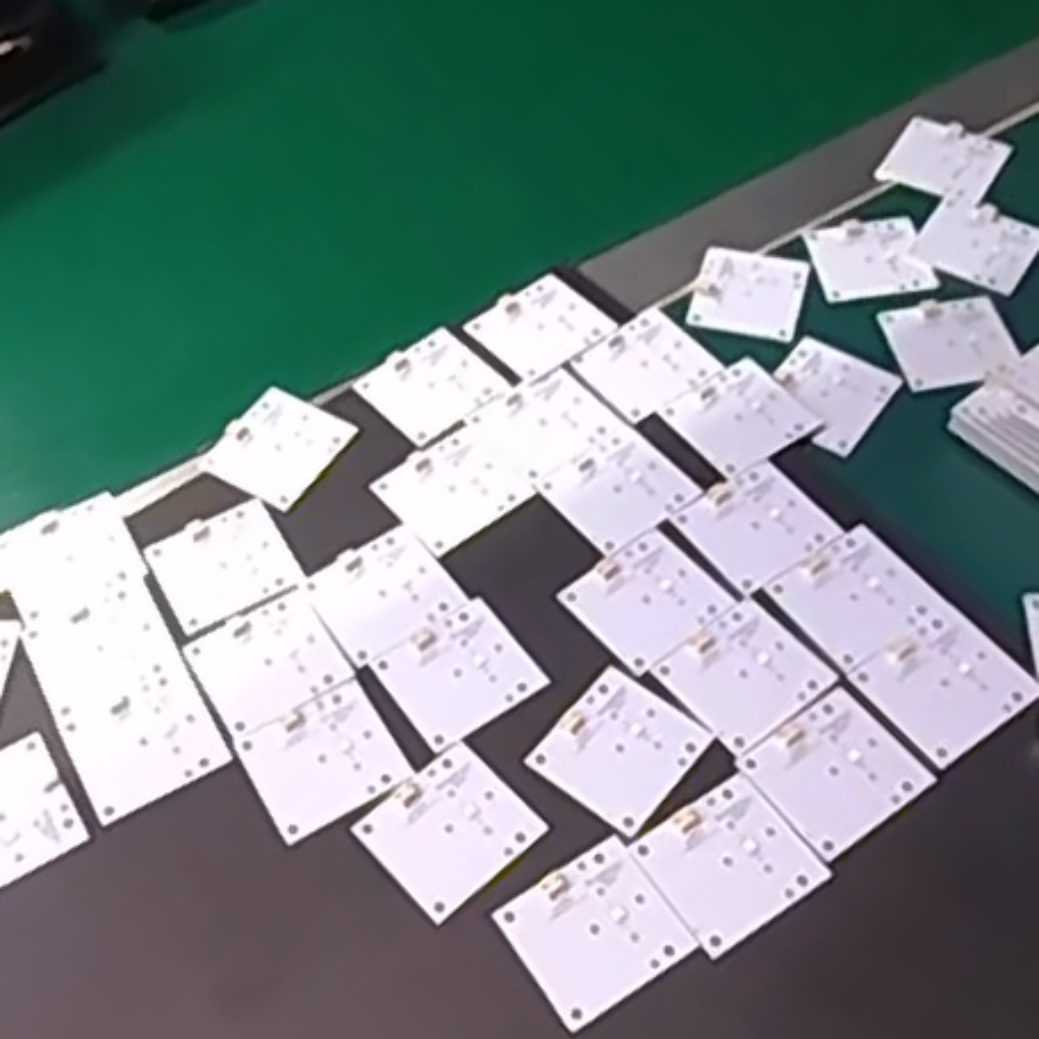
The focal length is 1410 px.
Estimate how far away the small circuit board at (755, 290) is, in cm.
60.5
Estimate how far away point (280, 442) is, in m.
0.559
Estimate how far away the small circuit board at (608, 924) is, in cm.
43.8
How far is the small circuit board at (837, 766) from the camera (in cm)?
46.5
